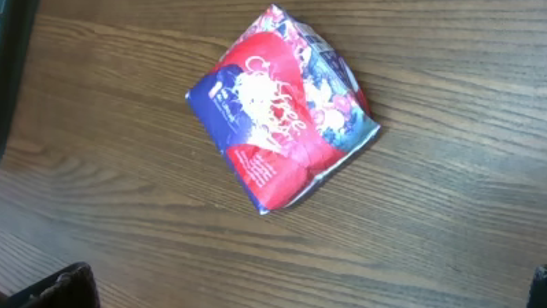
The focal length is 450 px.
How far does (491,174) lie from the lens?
0.326 metres

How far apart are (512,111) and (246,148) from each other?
0.682 feet

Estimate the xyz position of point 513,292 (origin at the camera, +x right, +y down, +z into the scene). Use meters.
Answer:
(0.176, 0.102, 0.318)

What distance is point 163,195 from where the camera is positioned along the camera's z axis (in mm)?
480

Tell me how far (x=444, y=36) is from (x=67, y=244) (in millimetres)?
475

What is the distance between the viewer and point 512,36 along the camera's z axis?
1.049 feet

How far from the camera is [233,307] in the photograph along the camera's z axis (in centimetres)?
43.5

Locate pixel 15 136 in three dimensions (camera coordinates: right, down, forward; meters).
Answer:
(-0.333, -0.024, 0.603)

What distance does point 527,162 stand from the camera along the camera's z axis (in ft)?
1.031

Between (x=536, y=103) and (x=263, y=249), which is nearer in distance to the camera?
(x=536, y=103)

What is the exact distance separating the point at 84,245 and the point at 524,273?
1.495 ft

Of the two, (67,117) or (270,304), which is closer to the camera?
(270,304)

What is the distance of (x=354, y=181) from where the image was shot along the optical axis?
1.244 ft

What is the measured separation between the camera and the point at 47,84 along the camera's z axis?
0.577 m

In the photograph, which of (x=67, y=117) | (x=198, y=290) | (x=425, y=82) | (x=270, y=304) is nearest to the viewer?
(x=425, y=82)

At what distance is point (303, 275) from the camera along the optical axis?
400 mm

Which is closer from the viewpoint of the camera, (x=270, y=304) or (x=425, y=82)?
(x=425, y=82)

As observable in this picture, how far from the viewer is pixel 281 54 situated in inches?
13.72

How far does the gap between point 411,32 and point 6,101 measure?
1.701ft

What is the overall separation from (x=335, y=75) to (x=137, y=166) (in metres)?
0.267

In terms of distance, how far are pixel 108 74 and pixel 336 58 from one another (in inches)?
11.76

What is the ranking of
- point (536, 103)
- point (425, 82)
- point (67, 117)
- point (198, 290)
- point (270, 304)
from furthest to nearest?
point (67, 117), point (198, 290), point (270, 304), point (425, 82), point (536, 103)

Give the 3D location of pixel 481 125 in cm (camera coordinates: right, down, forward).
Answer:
(16.1, -2.2, 33.0)
